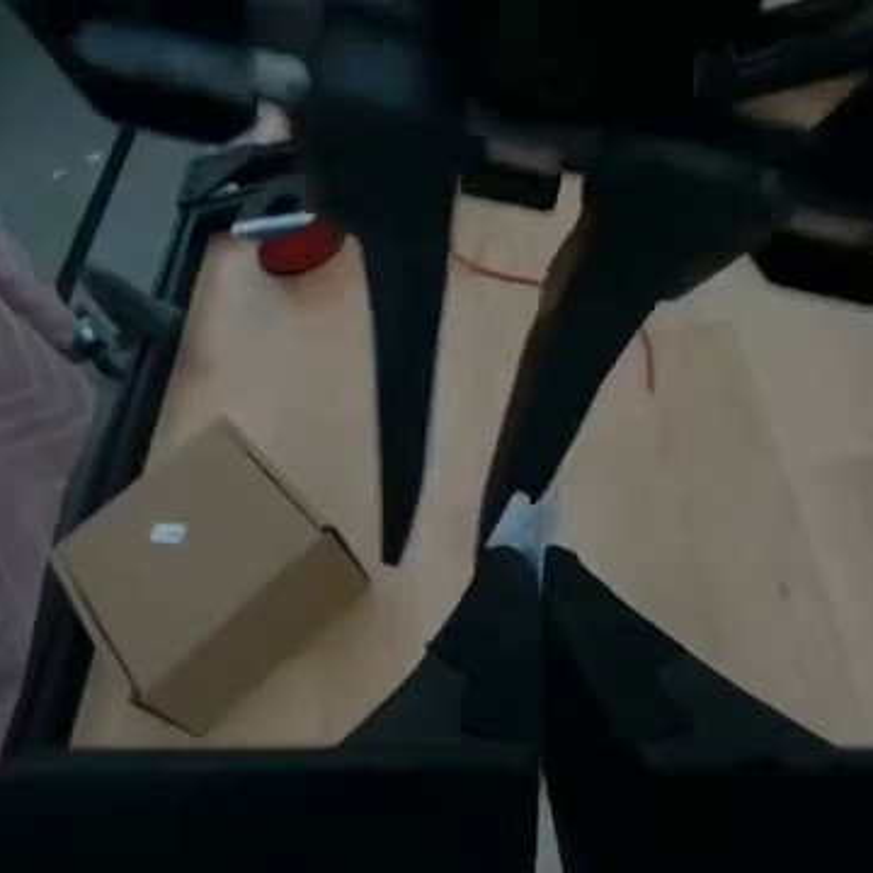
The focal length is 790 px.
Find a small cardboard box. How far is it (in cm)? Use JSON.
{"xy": [209, 571], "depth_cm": 33.4}
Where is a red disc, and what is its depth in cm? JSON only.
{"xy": [301, 250], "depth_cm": 52.0}
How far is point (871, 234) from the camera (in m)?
0.15
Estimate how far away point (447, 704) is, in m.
0.06
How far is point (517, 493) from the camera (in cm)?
13.4
